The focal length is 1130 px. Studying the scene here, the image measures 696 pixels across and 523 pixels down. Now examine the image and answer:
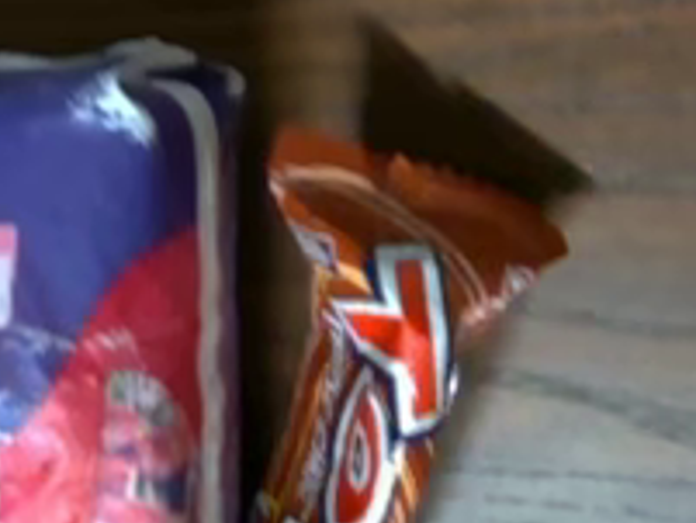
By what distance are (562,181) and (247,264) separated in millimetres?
65

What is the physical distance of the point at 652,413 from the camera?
20.9cm

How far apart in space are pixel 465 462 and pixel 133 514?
7.0 centimetres

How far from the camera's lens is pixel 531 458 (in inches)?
8.63

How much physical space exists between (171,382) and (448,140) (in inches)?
2.68

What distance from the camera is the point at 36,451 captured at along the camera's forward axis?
0.601ft

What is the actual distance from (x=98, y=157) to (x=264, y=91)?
5.3cm

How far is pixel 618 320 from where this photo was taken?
0.681ft

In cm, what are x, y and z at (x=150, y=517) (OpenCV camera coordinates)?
(-3.4, 4.4, 18.8)

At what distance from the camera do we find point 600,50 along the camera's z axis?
20.0cm

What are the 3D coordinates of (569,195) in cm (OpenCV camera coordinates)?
(3.9, -1.1, 20.6)

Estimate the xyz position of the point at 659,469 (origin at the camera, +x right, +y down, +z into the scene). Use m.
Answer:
(0.057, 0.039, 0.211)

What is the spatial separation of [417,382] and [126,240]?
0.174ft

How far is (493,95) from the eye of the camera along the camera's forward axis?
20.7cm

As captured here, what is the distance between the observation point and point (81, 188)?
0.178 metres

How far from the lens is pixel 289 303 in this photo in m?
0.230

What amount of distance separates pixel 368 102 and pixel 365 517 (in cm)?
7.7

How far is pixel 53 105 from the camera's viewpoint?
0.181 m
